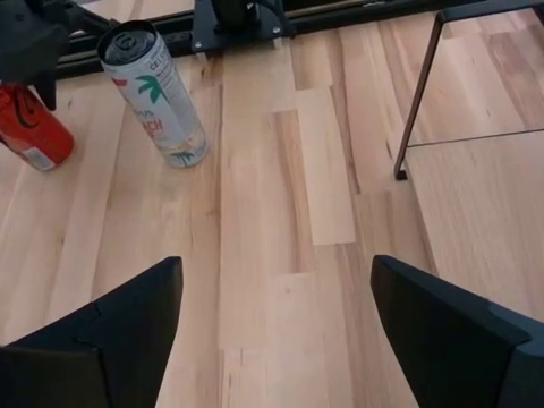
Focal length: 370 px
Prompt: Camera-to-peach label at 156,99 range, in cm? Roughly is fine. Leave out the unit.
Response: 33

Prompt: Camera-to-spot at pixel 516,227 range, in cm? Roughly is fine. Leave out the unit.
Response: 30

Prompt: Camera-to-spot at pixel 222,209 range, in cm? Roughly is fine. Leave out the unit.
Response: 40

